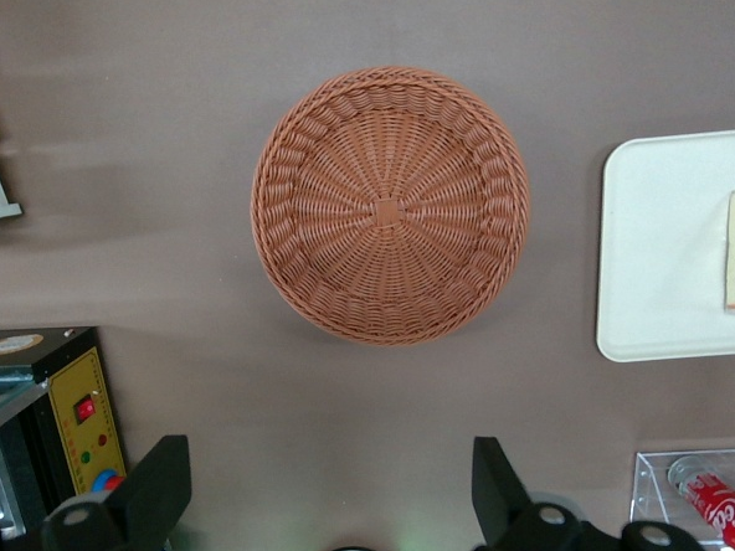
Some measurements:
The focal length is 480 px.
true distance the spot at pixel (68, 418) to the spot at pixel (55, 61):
0.401m.
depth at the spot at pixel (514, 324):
0.596m.
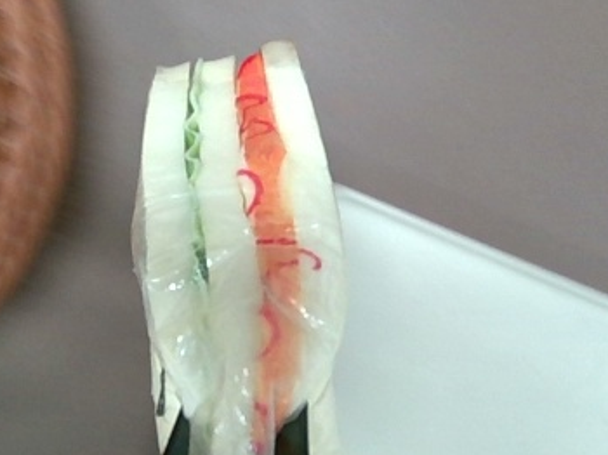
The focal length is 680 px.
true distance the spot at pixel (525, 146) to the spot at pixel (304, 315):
0.244m.
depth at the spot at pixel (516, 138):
0.362m.
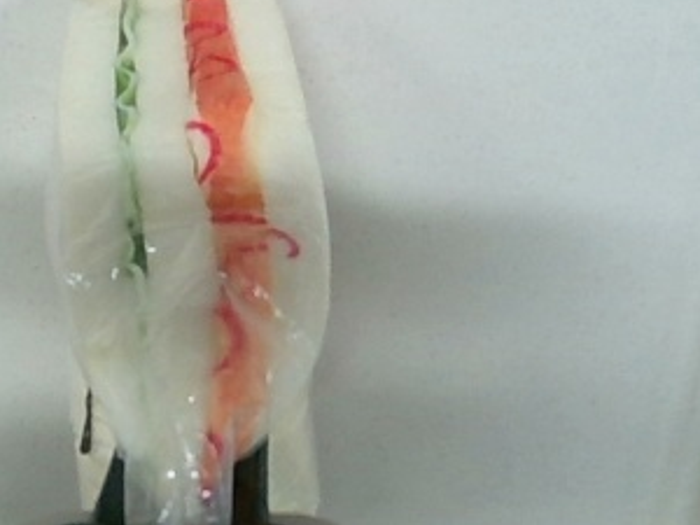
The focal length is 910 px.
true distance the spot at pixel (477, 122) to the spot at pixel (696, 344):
0.102m.
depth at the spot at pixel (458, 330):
0.271m.
